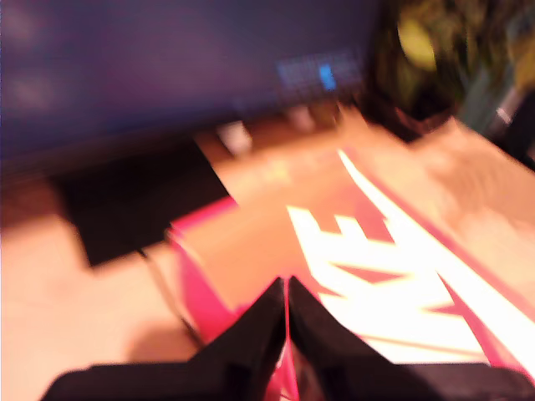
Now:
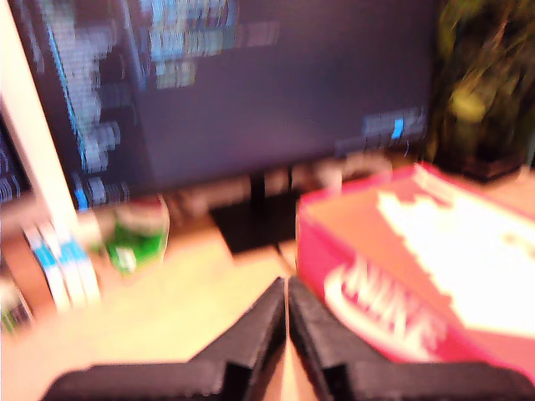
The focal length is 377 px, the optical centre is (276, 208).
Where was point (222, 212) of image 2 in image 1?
[76, 178]
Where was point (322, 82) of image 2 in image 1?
[216, 8]
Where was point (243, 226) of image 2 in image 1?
[106, 206]
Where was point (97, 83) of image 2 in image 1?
out of view
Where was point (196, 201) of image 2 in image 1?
hidden
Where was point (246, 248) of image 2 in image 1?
[108, 247]
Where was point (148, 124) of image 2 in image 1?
out of view
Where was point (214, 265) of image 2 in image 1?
[58, 279]
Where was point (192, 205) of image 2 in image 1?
hidden
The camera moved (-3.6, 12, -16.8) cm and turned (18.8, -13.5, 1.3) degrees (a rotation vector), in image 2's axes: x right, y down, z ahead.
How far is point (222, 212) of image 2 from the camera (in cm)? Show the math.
Match in image 1: (76, 178)
Lens distortion: small
With the camera's turn undone = (76, 178) rotated by (-18.8, 13.5, -1.3) degrees = (176, 305)
Parallax in y = 305 - 212 = 93 px
Pixels from centre = 305 - 208 = 97 px
Depth = (focal length * move down - pixels from centre * move ahead) / parallax = (377 * 12 - 97 * (-16.8)) / 93 = (4524 - (-1629.6)) / 93 = 6153.6 / 93 = 66.2 cm
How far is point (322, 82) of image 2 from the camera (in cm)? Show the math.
Match in image 1: (216, 8)
Lens distortion: small
With the camera's turn undone = (216, 8) rotated by (-18.8, 13.5, -1.3) degrees = (305, 149)
Parallax in y = 149 - 82 = 67 px
Pixels from centre = 149 - 208 = -59 px
Depth = (focal length * move down - pixels from centre * move ahead) / parallax = (377 * 12 - (-59) * (-16.8)) / 67 = (4524 - 991.2) / 67 = 3532.8 / 67 = 52.7 cm
